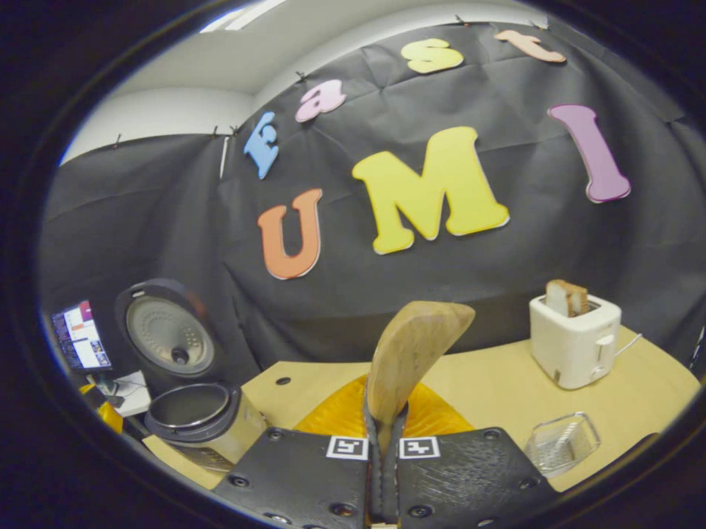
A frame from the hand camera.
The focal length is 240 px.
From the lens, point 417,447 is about 6 centimetres away.
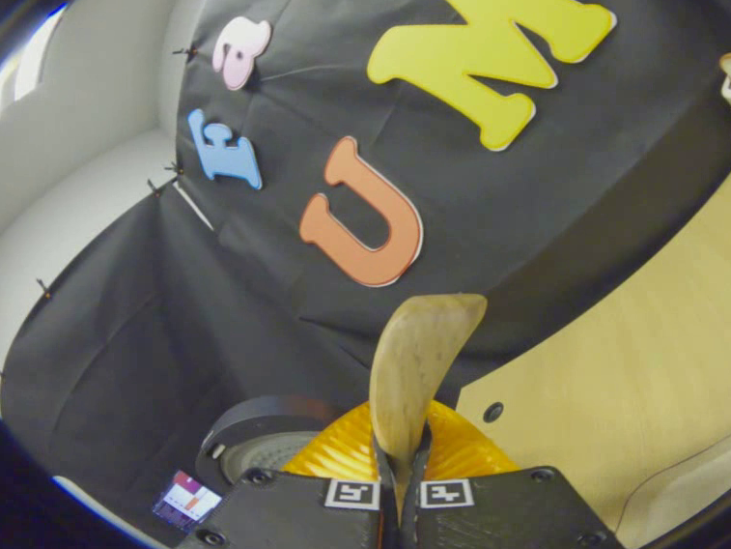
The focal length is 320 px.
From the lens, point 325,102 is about 56 centimetres away.
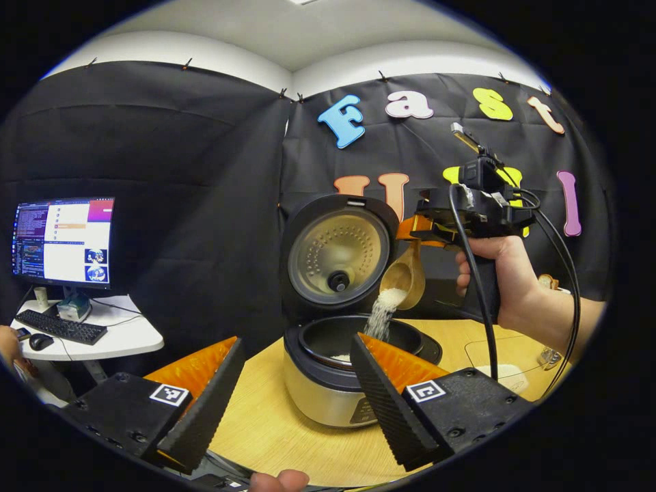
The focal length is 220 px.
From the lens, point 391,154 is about 77 centimetres away.
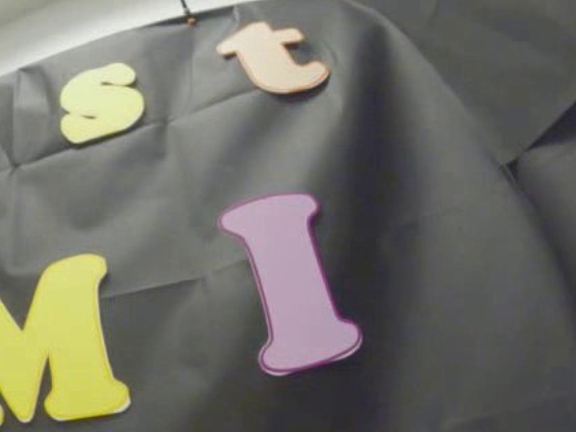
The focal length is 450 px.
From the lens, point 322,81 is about 95 centimetres away.
